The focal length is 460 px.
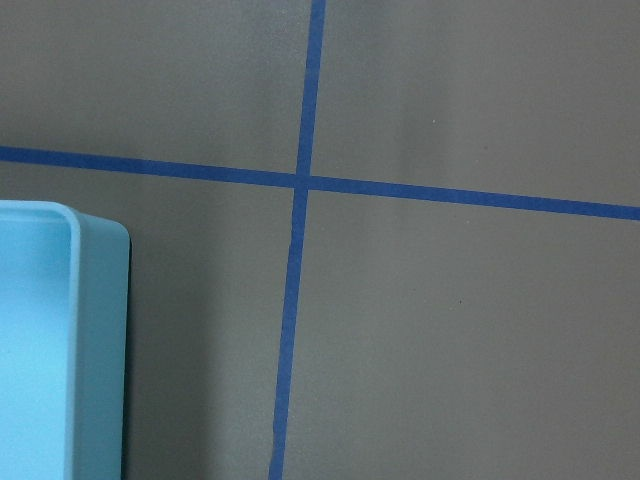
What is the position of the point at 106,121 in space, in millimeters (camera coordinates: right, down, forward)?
(-151, -83, 327)

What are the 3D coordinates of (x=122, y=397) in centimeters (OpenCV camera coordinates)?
(-14.0, 11.3, 32.6)

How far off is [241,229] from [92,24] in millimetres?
178

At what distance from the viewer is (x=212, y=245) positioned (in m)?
0.335

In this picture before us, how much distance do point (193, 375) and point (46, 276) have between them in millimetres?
124

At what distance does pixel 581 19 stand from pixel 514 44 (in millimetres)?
57

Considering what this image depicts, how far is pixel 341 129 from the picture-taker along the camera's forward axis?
339 millimetres

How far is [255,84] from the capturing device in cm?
33.3

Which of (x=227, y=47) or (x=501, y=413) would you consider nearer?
(x=227, y=47)

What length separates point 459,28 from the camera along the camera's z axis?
1.125 feet

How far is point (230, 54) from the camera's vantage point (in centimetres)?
33.1

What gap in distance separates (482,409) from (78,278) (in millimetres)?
297

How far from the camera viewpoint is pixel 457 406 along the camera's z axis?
353 mm

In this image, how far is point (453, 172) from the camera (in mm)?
346

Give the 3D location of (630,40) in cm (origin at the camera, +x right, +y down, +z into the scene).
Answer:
(23.9, -15.2, 35.3)

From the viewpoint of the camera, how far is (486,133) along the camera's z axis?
347 millimetres

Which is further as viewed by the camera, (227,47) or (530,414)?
(530,414)

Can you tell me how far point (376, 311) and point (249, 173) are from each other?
13.9 cm

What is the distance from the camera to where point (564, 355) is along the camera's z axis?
0.358 meters

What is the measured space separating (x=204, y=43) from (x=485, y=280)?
271 mm
